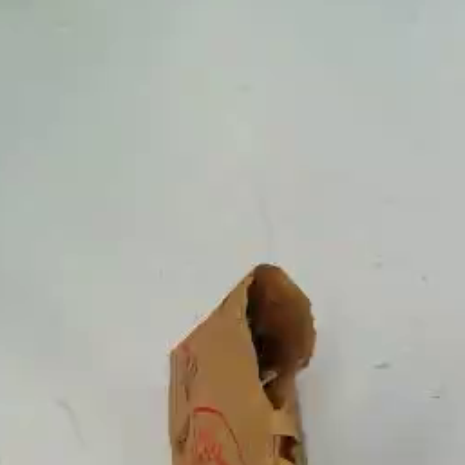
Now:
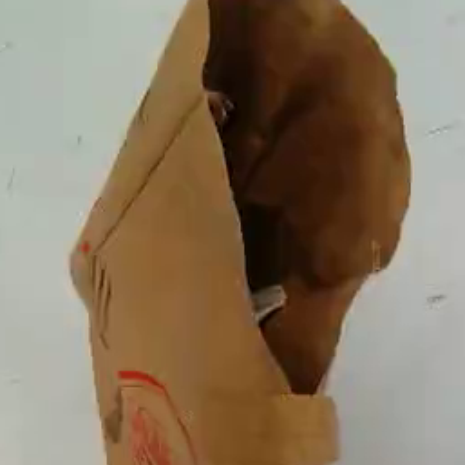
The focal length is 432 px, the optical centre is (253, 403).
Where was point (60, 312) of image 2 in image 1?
[146, 375]
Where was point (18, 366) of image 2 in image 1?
[119, 409]
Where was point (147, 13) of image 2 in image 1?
[203, 203]
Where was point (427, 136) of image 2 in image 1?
[371, 269]
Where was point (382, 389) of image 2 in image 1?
[348, 424]
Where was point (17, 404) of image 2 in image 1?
[117, 432]
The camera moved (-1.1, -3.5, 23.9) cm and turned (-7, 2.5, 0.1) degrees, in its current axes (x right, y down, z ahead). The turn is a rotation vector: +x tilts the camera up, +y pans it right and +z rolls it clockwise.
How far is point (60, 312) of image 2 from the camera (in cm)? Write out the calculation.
In image 1: (146, 375)
Lens distortion: small
With the camera's turn undone = (146, 375) rotated by (7, -2.5, -0.1) degrees = (124, 321)
Disparity in x = 124 − 60 = 64 px
Pixels from centre = 124 − 253 = -129 px
Depth = (focal length × move right − pixels from centre × move ahead) / disparity = (432 × (-1.1) − (-129) × 23.9) / 64 = (-475.2 − (-3083.1)) / 64 = 2607.9 / 64 = 40.7 cm
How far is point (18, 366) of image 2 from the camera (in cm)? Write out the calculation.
In image 1: (119, 409)
Lens distortion: small
With the camera's turn undone = (119, 409) rotated by (7, -2.5, -0.1) degrees = (97, 356)
Disparity in x = 97 − 18 = 79 px
Pixels from centre = 97 − 253 = -156 px
Depth = (focal length × move right − pixels from centre × move ahead) / disparity = (432 × (-1.1) − (-156) × 23.9) / 79 = (-475.2 − (-3728.4)) / 79 = 3253.2 / 79 = 41.2 cm
